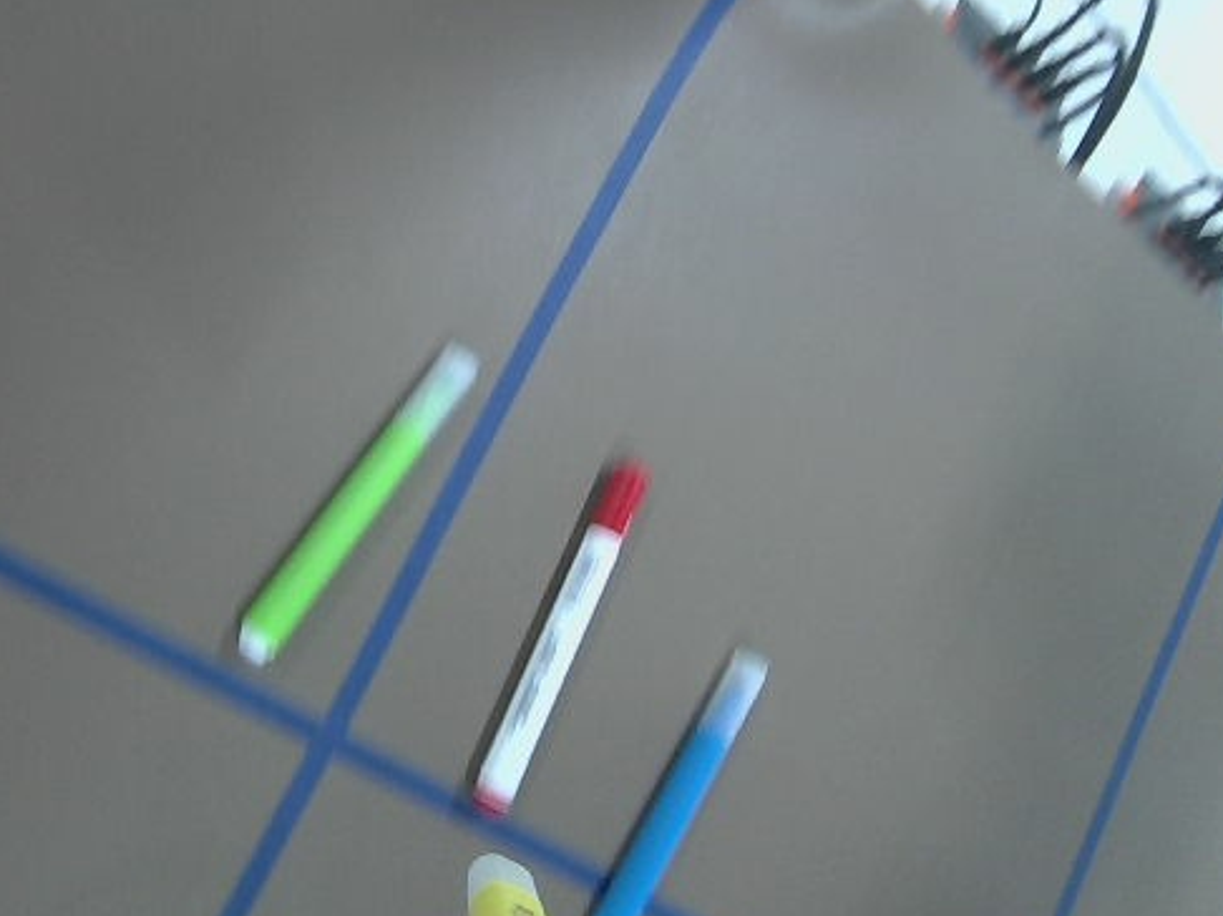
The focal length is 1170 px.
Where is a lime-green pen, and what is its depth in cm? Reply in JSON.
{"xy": [283, 605], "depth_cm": 43.1}
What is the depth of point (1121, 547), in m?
0.62
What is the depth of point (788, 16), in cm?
58.8
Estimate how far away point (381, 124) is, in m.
0.49
